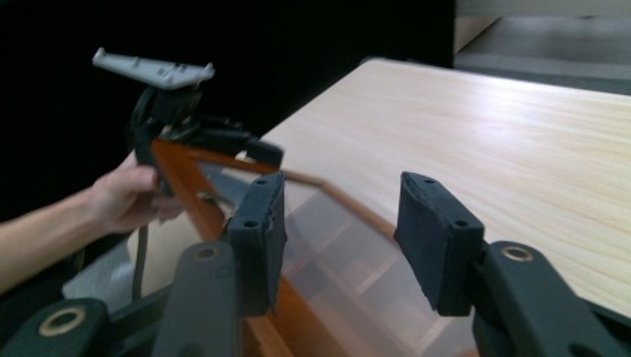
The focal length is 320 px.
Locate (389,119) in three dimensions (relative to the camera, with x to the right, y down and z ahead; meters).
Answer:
(0.121, -0.095, 0.527)

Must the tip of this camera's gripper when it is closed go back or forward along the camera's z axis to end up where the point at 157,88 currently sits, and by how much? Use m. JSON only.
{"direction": "forward", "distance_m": 0.171}

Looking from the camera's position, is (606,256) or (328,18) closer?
(606,256)

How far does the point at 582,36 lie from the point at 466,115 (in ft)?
5.520

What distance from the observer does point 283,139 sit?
60.0cm

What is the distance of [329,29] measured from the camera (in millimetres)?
1175

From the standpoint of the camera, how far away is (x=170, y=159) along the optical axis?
26.0cm

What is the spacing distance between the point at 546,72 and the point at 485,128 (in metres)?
1.421

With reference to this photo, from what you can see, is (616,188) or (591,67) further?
(591,67)

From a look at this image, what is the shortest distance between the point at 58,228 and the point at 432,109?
512mm

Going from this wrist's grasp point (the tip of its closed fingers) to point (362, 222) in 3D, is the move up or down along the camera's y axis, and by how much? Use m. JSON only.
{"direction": "down", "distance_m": 0.043}

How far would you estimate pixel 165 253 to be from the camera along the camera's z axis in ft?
1.605

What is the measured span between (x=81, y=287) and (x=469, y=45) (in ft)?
8.547

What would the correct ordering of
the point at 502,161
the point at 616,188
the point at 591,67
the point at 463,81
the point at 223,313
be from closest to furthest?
the point at 223,313, the point at 616,188, the point at 502,161, the point at 463,81, the point at 591,67

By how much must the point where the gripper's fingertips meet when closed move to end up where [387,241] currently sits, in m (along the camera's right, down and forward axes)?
(0.068, 0.061, 0.229)

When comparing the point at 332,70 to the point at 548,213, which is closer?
the point at 548,213

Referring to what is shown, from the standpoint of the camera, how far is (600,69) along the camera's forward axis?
54.39 inches

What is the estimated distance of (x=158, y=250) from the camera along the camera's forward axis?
19.63 inches

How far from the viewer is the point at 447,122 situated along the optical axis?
0.471 metres

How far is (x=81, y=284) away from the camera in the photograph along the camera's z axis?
177.8cm

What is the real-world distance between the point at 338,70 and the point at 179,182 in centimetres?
113.2

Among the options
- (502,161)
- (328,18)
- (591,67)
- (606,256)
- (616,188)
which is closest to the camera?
(606,256)

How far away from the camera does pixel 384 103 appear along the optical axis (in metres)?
0.568

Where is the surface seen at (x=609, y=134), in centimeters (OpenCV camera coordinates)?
(32.9, -4.9, 35.9)

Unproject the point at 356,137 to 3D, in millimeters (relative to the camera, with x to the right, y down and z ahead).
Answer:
(67, -65, 523)

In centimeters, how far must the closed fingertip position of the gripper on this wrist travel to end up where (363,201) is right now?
31.2
